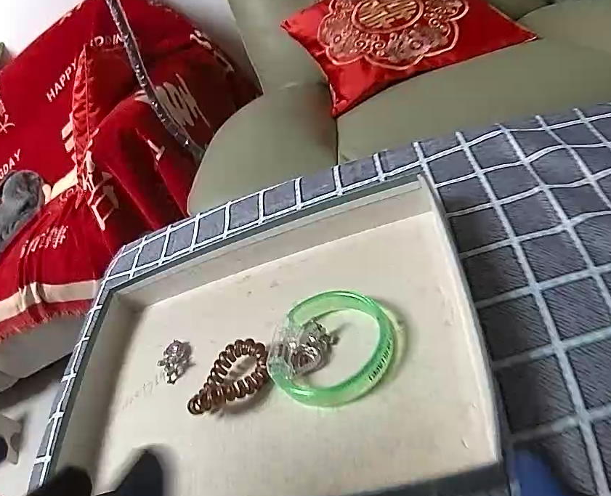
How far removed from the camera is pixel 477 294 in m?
0.25

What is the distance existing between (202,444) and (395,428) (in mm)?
121

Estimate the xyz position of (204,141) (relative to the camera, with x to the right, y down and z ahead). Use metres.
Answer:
(-0.260, -0.280, 1.115)

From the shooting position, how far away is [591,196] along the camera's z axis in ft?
0.86

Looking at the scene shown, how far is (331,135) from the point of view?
0.72 meters

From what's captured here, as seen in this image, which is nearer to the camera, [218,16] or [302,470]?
[302,470]

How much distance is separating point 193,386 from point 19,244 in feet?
3.71

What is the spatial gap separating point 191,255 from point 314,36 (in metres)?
0.72

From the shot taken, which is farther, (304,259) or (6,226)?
(6,226)

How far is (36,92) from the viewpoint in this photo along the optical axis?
1.31 meters

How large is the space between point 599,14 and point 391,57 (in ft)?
1.43

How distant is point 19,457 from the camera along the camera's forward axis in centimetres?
121.2

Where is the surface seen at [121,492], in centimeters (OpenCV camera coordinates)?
(-4.2, 5.2, 8.2)

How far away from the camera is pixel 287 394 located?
9.57 inches

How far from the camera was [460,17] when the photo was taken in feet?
2.44

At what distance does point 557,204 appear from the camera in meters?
0.27

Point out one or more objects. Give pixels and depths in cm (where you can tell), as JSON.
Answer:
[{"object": "brown coil hair tie", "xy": [230, 376]}, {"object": "green bangle", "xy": [346, 349]}, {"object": "cream tray", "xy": [179, 473], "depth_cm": 24.1}]

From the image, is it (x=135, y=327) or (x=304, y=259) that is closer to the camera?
(x=304, y=259)
